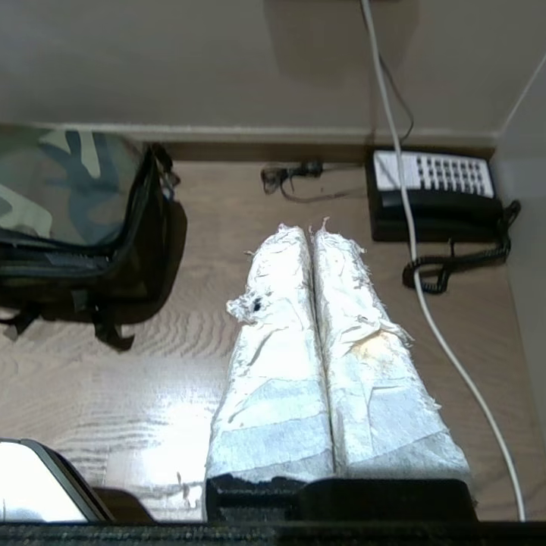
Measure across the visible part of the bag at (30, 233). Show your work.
Physical size ≈ 31.4 cm
Edge pixels: (17, 335), (45, 128)
Apparent size = sqrt((45 - 17)^2 + (335 - 128)^2) = 209 px
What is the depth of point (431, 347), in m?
0.747
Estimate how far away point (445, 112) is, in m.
0.793
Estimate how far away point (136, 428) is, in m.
0.691
